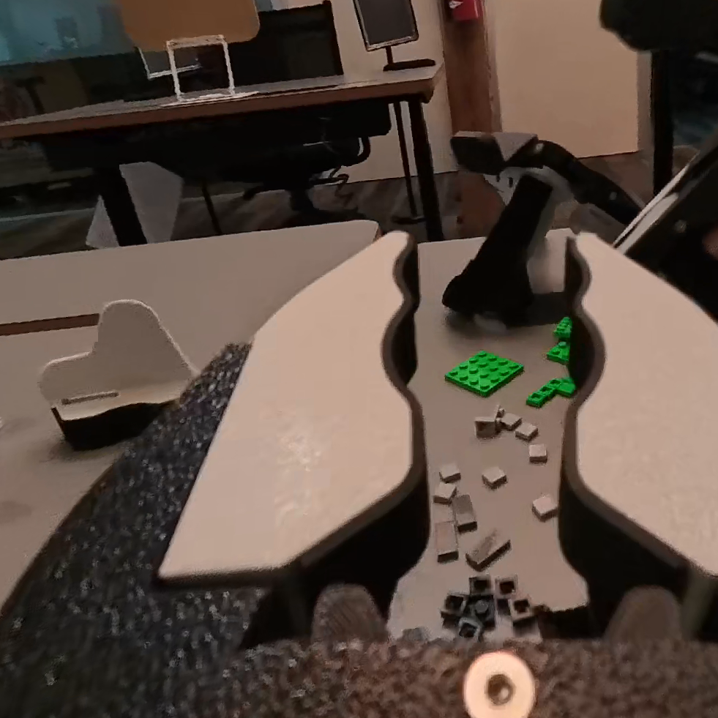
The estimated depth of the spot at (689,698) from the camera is 4.8 centimetres.
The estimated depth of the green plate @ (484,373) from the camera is 32.3 centimetres.
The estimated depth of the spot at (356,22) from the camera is 330.8 centimetres.
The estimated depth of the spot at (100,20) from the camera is 372.7 centimetres.
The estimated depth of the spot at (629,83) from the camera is 323.5 centimetres.
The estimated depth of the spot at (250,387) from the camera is 9.2 centimetres.
